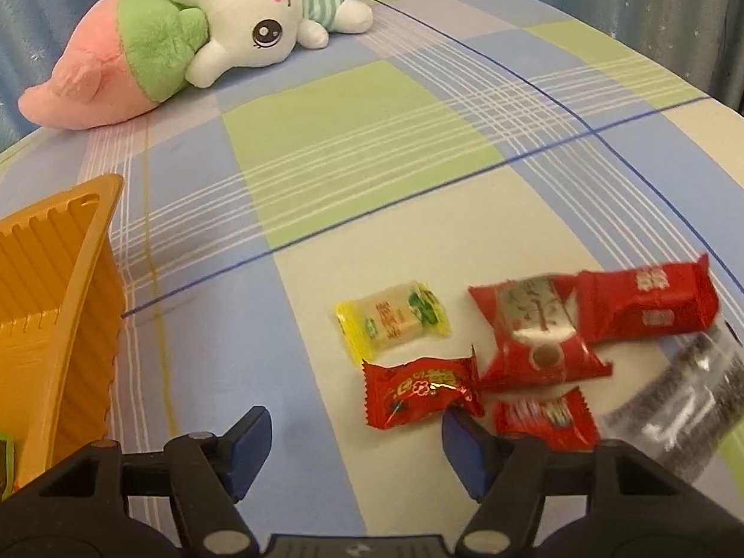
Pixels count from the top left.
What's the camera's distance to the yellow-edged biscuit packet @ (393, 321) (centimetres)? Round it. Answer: It's about 19 cm away.
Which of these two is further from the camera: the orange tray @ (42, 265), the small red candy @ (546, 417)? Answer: The orange tray.
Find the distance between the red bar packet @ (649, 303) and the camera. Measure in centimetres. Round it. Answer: 15 cm.
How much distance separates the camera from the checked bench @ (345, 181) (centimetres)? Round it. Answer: Estimated at 26 cm.
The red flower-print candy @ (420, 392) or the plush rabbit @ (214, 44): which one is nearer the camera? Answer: The red flower-print candy, it seems.
